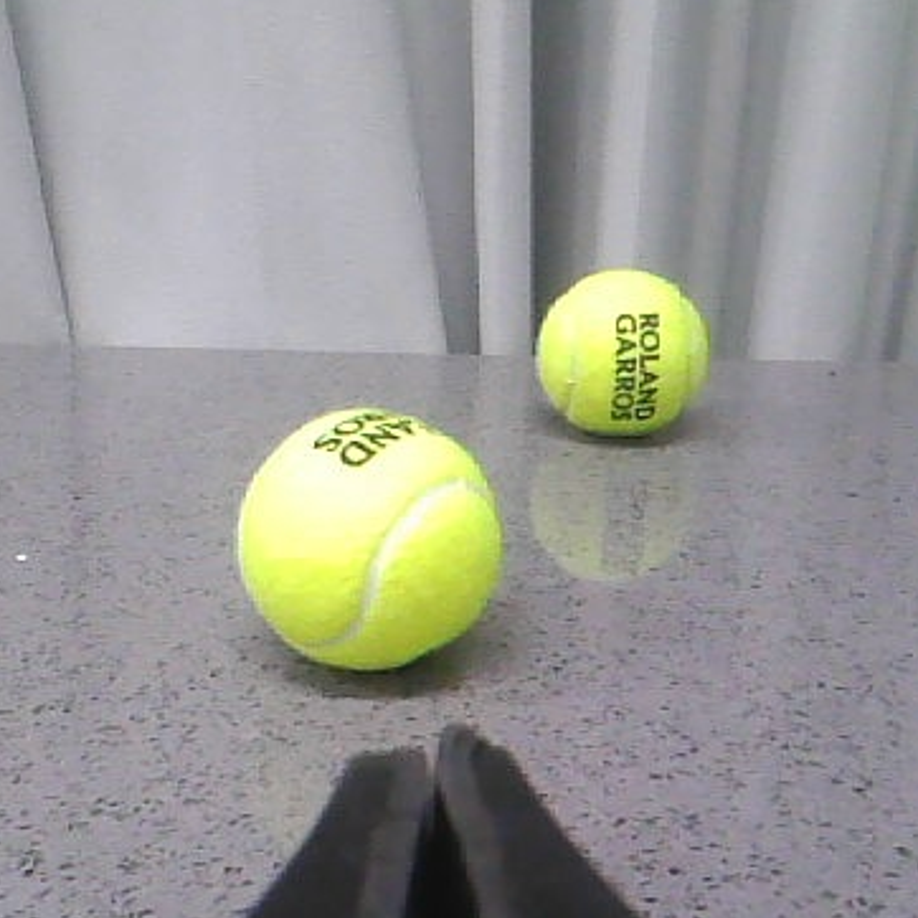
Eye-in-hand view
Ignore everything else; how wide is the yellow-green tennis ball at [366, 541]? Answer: 2.7 inches.
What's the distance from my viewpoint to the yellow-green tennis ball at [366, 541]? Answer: 11.7 inches.
